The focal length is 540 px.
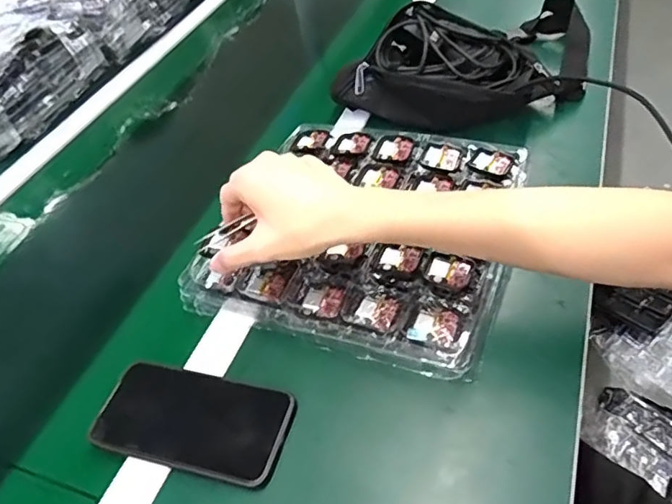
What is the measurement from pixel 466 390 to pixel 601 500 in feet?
0.899

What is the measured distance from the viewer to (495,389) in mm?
438

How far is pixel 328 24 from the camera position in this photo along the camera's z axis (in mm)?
1511

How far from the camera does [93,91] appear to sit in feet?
3.154

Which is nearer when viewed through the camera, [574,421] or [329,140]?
[574,421]

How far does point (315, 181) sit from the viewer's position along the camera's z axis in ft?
1.488

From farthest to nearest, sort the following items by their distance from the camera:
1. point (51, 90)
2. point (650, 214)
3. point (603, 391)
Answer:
point (603, 391) → point (51, 90) → point (650, 214)

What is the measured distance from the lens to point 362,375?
467mm

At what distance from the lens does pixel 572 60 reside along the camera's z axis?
0.716 meters

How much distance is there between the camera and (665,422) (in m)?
1.031

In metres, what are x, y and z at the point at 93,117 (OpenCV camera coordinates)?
(-0.414, -0.232, 0.952)

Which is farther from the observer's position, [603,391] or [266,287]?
[603,391]

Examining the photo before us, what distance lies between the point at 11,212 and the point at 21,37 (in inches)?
10.33

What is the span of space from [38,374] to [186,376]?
2.210m

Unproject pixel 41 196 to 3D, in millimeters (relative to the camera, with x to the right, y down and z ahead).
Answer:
(-461, -89, 881)

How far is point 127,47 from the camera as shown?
3.206ft

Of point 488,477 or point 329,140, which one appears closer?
point 488,477

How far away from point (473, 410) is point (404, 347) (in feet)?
0.244

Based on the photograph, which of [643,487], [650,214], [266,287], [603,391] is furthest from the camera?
[603,391]

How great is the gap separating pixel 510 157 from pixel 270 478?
381 mm

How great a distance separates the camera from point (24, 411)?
2304 millimetres

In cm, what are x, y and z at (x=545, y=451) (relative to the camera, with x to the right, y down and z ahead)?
(15.7, 14.9, 39.7)

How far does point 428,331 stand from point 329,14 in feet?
4.157
